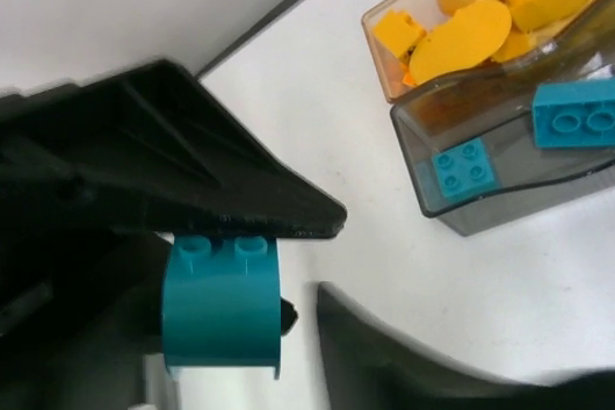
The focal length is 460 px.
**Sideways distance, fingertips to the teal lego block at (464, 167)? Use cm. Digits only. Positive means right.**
14.5

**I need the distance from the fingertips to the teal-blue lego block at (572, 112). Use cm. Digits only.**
22.8

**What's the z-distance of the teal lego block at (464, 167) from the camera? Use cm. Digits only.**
29.0

